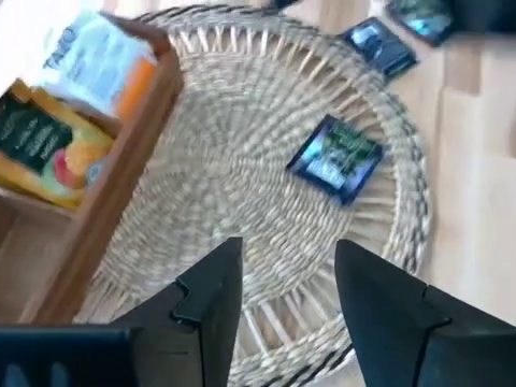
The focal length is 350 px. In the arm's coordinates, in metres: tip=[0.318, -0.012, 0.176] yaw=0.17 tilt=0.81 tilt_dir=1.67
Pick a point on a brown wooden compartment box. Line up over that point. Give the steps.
Brown wooden compartment box: pixel (58, 215)
Where the gripper would land: (262, 322)
Offset right in the picture ≈ -0.143 m
Offset up in the picture ≈ 0.062 m
Picture right, in the arm's axes = (cos(yaw), sin(yaw)) = (cos(0.17), sin(0.17)) = (0.986, 0.169)
Picture up, in the arm's axes = (-sin(yaw), cos(yaw)) = (-0.169, 0.986)
Move = offset right × picture right + offset up × picture up = -0.143 × (0.986, 0.169) + 0.062 × (-0.169, 0.986) = (-0.151, 0.037) m
Goal = tip + move = (0.318, -0.012) + (-0.151, 0.037) = (0.167, 0.025) m
Length of the move = √((-0.151)² + 0.037²) = 0.155 m
Lined up before moving (within 0.02 m)? 0.155 ≥ 0.02, so no
